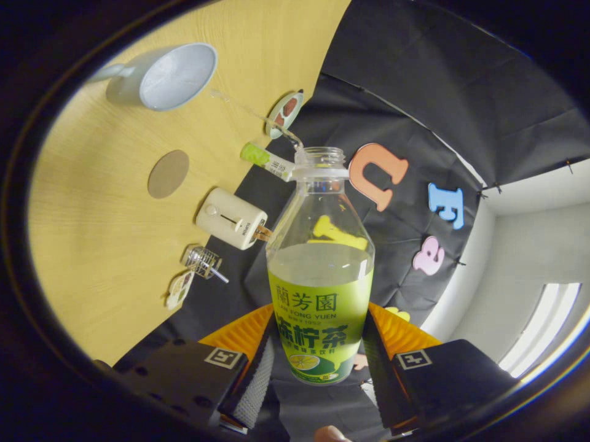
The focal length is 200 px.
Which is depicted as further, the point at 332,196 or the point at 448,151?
the point at 448,151

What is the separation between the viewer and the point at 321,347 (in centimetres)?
9.6

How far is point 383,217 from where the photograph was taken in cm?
88.8

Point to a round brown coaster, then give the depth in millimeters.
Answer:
(168,174), 265 millimeters

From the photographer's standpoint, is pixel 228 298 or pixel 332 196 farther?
pixel 228 298

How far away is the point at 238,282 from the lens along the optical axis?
0.80 metres

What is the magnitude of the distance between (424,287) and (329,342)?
118.5cm

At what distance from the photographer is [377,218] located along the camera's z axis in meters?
0.88

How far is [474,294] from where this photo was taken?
116.8 centimetres

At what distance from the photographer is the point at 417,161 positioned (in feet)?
2.90

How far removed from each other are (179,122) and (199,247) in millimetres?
421

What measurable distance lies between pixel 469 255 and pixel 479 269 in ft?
1.15

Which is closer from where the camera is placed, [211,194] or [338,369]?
[338,369]

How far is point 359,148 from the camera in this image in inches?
32.15

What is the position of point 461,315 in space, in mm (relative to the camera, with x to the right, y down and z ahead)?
(1530, 1042, 1137)

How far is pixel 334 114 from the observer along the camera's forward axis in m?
0.78

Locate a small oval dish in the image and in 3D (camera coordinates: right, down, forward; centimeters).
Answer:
[284,113], at (-4.7, -39.8, 55.3)

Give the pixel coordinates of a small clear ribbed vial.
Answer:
(203, 261)

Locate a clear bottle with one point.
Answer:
(320, 270)

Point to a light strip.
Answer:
[546,325]

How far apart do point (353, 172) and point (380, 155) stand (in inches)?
7.43

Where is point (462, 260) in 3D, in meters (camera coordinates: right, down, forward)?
(1.268, 0.351, 1.082)

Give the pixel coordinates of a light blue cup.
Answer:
[171,77]
